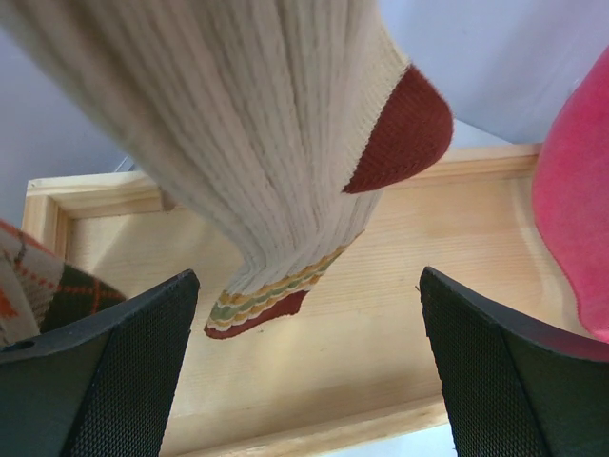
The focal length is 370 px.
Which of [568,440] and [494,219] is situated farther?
[494,219]

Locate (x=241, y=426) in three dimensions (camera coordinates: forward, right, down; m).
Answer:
(0.287, -0.053, 0.152)

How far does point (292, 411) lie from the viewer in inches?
11.67

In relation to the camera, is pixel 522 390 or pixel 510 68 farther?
pixel 510 68

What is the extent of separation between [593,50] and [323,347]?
15.68 inches

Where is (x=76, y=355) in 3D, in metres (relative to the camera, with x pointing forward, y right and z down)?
(0.074, -0.047, 0.025)

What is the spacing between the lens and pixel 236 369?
0.303 meters

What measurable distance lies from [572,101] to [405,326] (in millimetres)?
252

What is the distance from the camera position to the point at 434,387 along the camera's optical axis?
32.1 cm

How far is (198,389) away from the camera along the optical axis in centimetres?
29.3

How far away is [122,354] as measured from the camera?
0.092 meters

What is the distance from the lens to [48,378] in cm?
6.6

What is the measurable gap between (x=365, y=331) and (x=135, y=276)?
0.208 meters

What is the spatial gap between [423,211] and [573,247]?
14.1 centimetres

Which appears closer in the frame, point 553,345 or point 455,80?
point 553,345

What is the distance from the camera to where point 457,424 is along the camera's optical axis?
112 millimetres

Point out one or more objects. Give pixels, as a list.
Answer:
- cream ribbed sock (257,124)
- argyle sock (39,277)

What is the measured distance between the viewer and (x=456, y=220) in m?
0.399
